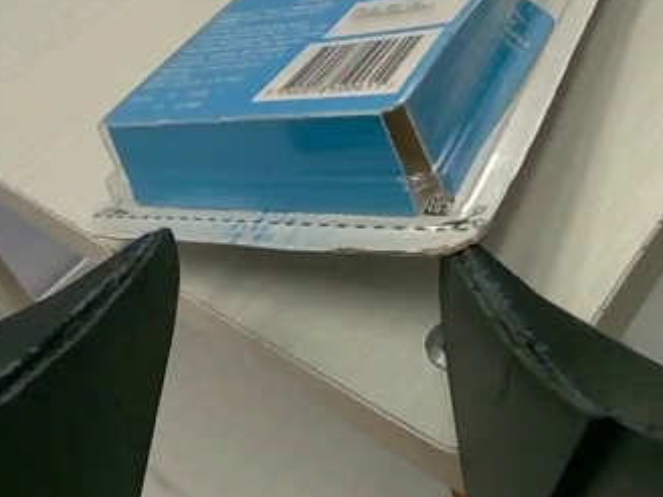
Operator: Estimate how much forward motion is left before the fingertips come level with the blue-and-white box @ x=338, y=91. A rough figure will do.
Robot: Roughly 3 centimeters ahead of the tips.
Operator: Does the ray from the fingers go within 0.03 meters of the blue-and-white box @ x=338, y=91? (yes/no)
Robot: Yes
